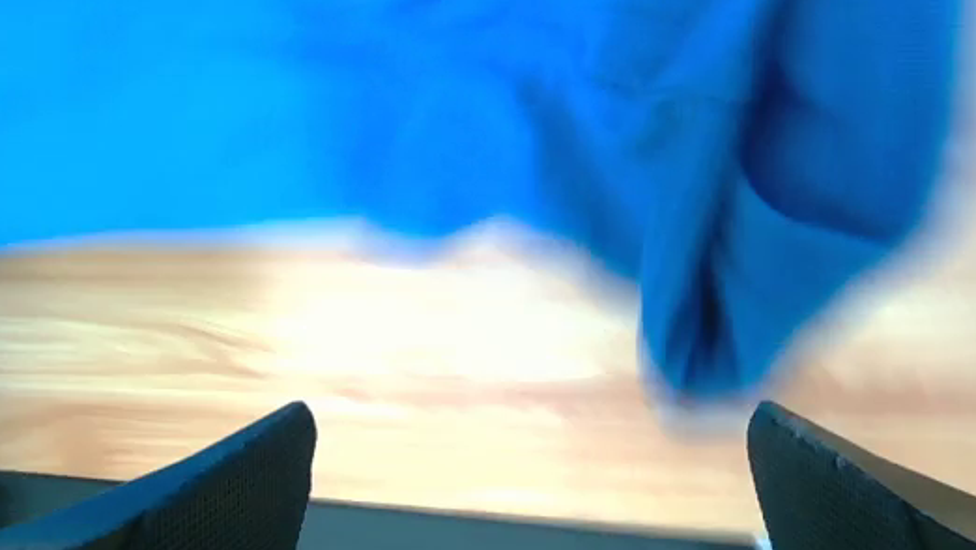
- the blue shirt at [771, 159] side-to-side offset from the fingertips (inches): 3.4 to the right
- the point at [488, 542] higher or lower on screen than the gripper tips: lower
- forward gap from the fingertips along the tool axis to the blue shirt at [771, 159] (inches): 5.3
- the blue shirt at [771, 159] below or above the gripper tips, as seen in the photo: above
